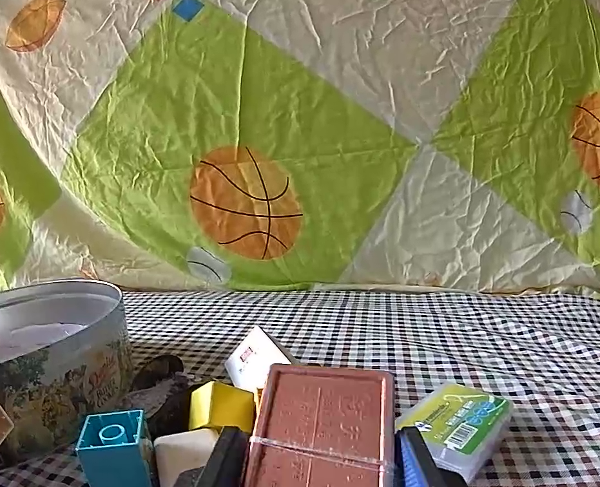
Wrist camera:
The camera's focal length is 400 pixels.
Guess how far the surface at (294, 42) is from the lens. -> 0.498 metres
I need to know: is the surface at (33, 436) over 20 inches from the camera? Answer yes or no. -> no
